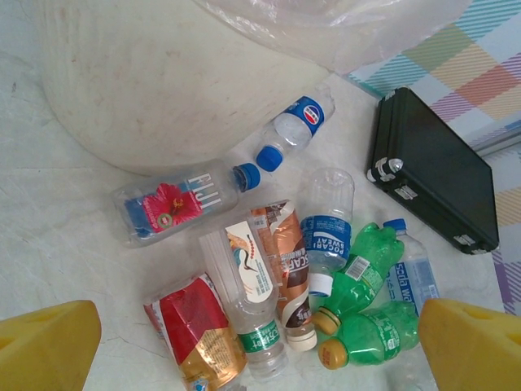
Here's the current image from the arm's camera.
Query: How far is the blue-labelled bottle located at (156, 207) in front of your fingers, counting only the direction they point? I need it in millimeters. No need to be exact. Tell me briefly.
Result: Something like 181 millimetres.
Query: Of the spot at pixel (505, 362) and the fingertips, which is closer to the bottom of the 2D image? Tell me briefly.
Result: The spot at pixel (505, 362) is closer to the bottom edge than the fingertips.
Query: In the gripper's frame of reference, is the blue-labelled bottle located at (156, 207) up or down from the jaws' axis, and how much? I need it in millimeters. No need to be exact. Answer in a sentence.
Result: The gripper's vertical error to the blue-labelled bottle located at (156, 207), expressed in its own frame, is 59 millimetres down.
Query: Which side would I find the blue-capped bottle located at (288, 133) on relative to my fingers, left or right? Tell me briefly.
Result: Right, as far as I can tell.
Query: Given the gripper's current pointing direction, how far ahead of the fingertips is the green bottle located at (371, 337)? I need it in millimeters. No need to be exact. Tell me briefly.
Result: Something like 187 millimetres.
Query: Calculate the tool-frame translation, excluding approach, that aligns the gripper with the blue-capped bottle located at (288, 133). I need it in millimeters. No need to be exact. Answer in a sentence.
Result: Aligning the claw with the blue-capped bottle located at (288, 133) in the end effector's frame takes 42 millimetres right and 36 millimetres down.
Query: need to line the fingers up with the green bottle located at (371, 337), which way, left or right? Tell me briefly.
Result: My answer: right.
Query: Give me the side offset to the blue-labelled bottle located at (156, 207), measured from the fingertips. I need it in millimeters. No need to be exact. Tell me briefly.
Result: For the blue-labelled bottle located at (156, 207): 87 millimetres left.
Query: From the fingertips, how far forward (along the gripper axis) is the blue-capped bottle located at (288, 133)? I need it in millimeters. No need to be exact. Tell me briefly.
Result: Something like 337 millimetres.
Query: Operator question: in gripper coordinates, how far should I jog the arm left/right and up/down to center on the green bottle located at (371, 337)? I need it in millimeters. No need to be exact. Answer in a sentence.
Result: The alignment correction needed for the green bottle located at (371, 337) in the gripper's own frame is 132 millimetres right and 231 millimetres down.
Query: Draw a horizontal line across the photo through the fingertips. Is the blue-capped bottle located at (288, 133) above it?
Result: Yes.
